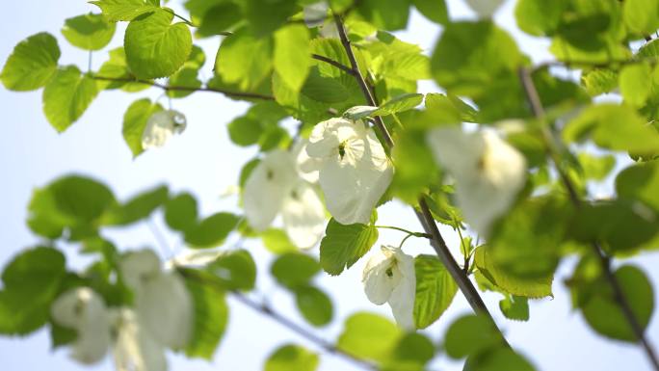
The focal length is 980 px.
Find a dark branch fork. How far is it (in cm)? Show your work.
Pixel: (421, 206)
Edge pixels: (334, 18), (502, 336)
Apparent size = √((502 − 334)² + (336 − 18)²) = 360 px
Real size ≈ 48.5 cm
Distance = focal length × real size ÷ apparent size = 980 × 48.5 ÷ 360 = 132.0 cm
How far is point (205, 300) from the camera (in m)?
0.938
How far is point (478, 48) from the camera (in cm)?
91.8
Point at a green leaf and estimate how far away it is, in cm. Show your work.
Pixel: (471, 56)
Edge pixels: (432, 68), (516, 45)
Apparent size = √((516 − 432)² + (68 − 45)²) = 87 px
Real size ≈ 8.3 cm
Distance = focal length × real size ÷ apparent size = 980 × 8.3 ÷ 87 = 93.5 cm
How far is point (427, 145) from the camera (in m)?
0.883
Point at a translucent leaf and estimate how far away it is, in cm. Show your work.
Pixel: (432, 290)
Edge pixels: (428, 326), (434, 256)
Apparent size = √((434 − 428)² + (326 − 256)²) = 70 px
Real size ≈ 10.1 cm
Distance = focal length × real size ÷ apparent size = 980 × 10.1 ÷ 70 = 141.4 cm
